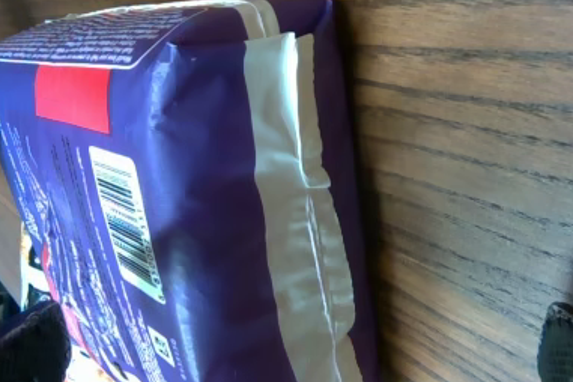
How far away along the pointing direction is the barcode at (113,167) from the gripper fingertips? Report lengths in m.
Estimated 0.017 meters.
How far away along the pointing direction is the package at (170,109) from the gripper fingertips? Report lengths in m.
Estimated 0.008 meters.
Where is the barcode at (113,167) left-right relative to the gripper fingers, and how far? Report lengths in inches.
That's 1.5 inches left.
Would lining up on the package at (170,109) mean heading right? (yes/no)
no
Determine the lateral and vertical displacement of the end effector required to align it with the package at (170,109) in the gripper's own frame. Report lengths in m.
It's 0.023 meters left and 0.042 meters up.
